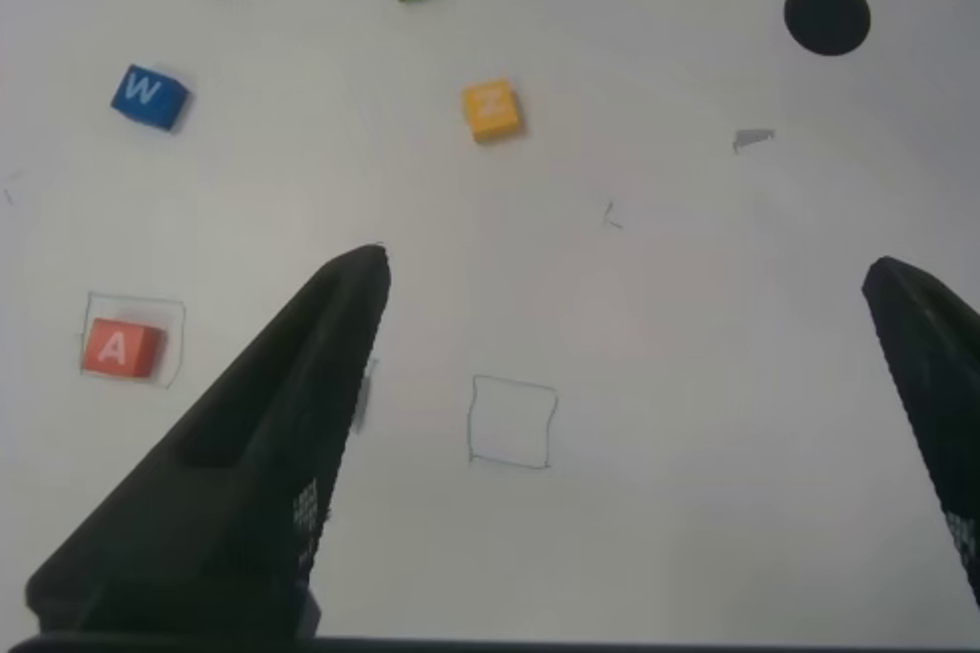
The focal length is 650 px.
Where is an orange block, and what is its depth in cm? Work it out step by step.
Pixel: (122, 350)
Opposite edges: (117, 376), (127, 324)
Size in the image = sqrt((127 - 117)**2 + (376 - 324)**2) = 53 px
Real size ~ 3.0 cm
Distance from the camera = focal length * real size / size in the image = 650 * 3.0 / 53 = 36.8 cm
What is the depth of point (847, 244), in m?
0.41
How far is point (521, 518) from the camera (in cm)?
37.3
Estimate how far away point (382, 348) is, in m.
0.38
